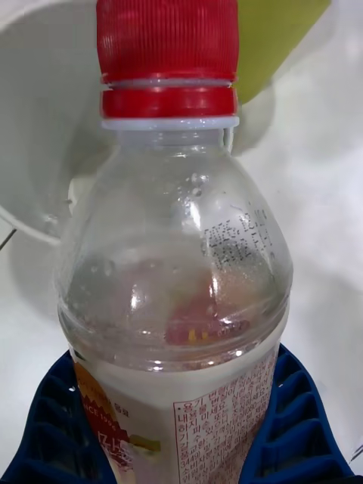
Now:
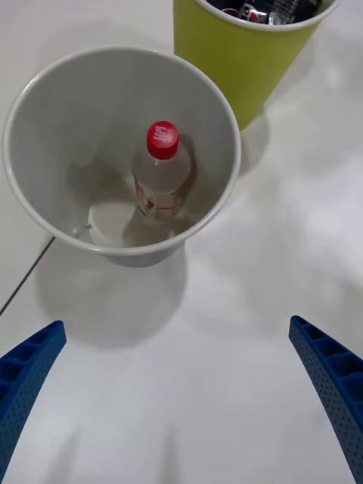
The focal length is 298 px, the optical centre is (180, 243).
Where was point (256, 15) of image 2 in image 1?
out of view
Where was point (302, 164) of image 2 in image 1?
[307, 147]
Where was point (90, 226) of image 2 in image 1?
[70, 201]
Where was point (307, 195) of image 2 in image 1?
[307, 182]
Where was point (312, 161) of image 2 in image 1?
[318, 145]
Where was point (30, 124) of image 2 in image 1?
out of view
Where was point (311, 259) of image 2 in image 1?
[304, 252]
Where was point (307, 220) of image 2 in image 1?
[304, 210]
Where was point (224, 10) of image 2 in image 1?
out of view
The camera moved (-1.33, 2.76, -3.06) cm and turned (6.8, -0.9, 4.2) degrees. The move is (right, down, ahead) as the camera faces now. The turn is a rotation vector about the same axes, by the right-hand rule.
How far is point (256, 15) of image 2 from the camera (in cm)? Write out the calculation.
Same point in image 1: out of view, so can't triangulate
Estimated depth ~ 38.3 cm
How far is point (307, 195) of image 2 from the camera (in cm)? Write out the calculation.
Same point in image 1: (307, 182)
Lens distortion: small
Corrected for the turn = (307, 182) rotated by (-6.8, 0.9, -4.2) degrees = (307, 209)
Disparity in y = 209 - 195 = 14 px
Pixels from centre = 209 - 243 = -34 px
Depth = (focal length * move down - pixels from centre * move ahead) / disparity = (298 * 2.76 - (-34) * (-3.06)) / 14 = (822.48 - 104.04) / 14 = 718.44 / 14 = 51.3 cm
